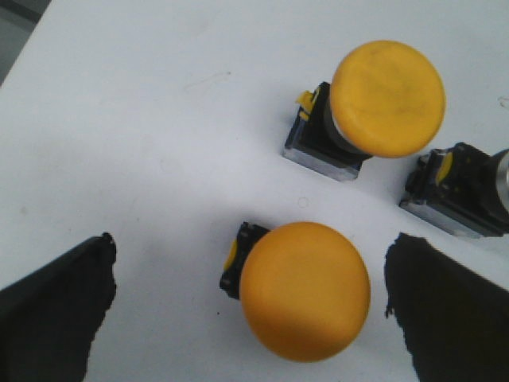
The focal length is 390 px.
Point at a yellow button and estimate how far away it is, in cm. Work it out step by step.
Location: (305, 282)
Endpoints: (305, 222), (305, 360)
Apparent size = 360 - 222 = 138 px
True size ≈ 3.8 cm
Depth = focal length * true size / apparent size = 390 * 3.8 / 138 = 10.7 cm
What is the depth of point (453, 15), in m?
0.220
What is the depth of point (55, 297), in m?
0.076
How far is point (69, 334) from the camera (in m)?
0.080
